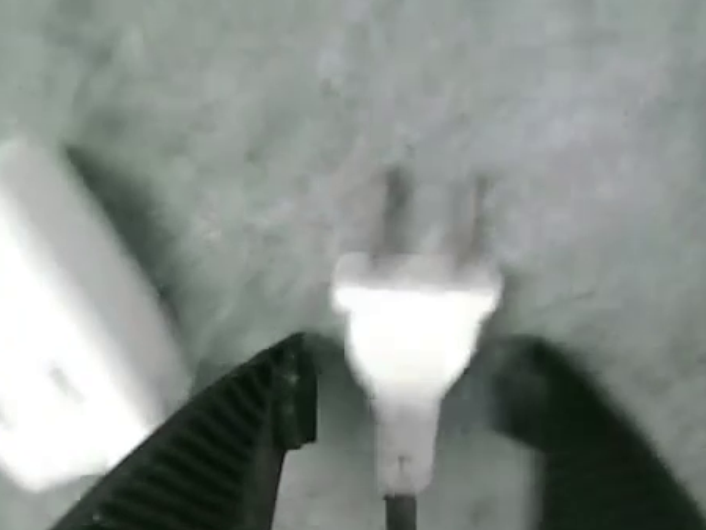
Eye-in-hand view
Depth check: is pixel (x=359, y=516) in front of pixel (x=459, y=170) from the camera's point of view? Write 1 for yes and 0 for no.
0
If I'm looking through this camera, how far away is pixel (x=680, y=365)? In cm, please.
12.2
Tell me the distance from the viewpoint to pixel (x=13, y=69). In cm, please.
10.2
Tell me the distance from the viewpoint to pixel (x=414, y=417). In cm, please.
11.3
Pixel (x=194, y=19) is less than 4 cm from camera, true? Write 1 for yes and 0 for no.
0
